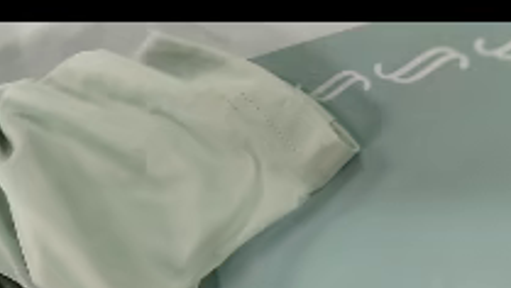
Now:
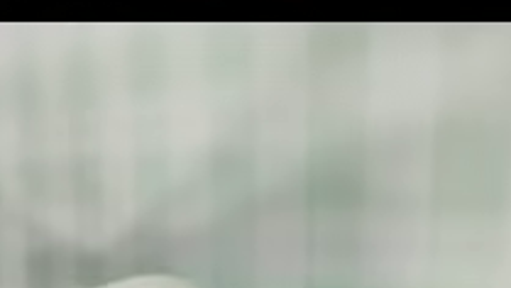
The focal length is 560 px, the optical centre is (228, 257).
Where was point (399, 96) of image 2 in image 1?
out of view
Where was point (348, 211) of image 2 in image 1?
out of view
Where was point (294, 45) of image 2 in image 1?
out of view
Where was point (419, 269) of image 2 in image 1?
out of view
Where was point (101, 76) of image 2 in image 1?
out of view
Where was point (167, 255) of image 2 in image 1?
out of view
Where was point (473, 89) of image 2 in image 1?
out of view
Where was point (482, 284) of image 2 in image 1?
out of view
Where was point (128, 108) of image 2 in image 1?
out of view
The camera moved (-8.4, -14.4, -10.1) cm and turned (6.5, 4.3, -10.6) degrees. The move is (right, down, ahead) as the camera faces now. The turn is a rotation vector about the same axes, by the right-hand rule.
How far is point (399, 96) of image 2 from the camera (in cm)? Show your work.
Same point in image 1: out of view, so can't triangulate
Depth ≈ 31.4 cm
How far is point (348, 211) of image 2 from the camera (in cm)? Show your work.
Same point in image 1: out of view, so can't triangulate
Depth ≈ 34.7 cm
